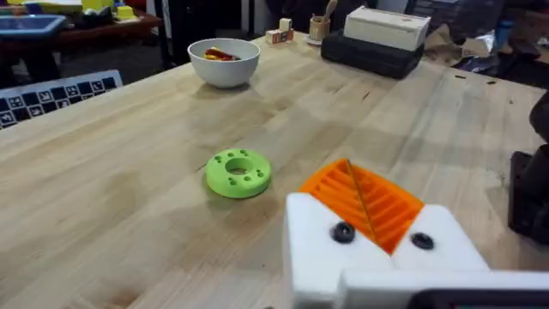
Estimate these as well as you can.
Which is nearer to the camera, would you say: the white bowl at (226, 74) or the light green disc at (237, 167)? The light green disc.
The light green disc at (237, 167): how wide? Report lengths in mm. 85 millimeters.
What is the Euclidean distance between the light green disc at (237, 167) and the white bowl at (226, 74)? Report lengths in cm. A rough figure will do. 25 centimeters.
